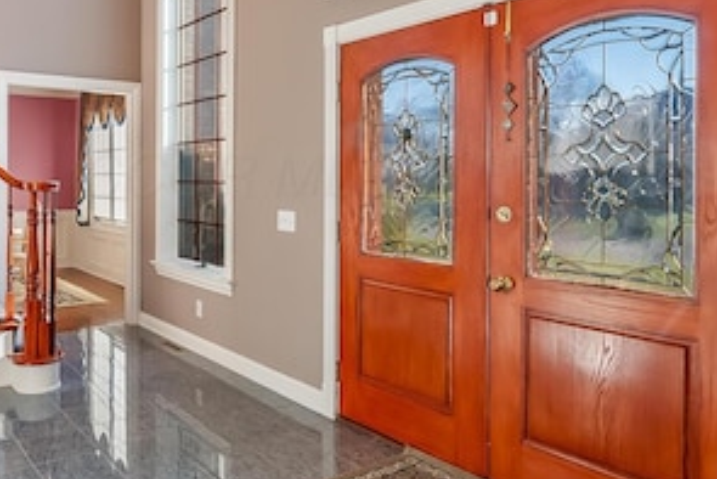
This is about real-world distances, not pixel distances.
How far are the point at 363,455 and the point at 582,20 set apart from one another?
218 centimetres

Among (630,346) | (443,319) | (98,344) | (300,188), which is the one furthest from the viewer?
(98,344)

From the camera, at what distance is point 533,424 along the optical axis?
9.48 ft

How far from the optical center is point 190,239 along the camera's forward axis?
17.1 feet

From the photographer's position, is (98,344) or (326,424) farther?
(98,344)

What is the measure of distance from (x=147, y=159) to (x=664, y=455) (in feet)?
13.8

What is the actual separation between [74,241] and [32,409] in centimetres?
527

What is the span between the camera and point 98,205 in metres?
7.97

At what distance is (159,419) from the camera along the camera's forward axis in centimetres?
350

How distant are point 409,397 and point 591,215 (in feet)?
4.27

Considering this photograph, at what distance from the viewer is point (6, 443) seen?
309cm

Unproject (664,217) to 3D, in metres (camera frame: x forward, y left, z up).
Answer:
(2.47, -1.03, 0.09)

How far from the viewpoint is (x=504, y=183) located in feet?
9.42

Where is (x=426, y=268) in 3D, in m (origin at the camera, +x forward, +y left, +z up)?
(3.24, -0.29, -0.13)

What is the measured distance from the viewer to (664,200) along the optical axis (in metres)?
2.46

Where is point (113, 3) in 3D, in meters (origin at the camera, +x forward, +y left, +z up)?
(4.90, 2.05, 1.97)

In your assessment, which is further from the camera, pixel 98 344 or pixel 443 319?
pixel 98 344

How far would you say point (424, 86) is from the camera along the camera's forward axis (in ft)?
10.4

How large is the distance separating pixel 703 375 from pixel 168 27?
170 inches

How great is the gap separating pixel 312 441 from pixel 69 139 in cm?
672

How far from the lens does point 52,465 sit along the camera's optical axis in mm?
2894

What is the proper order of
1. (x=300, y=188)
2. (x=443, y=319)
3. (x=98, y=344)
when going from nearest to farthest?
(x=443, y=319), (x=300, y=188), (x=98, y=344)

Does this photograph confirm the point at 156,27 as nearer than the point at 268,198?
No
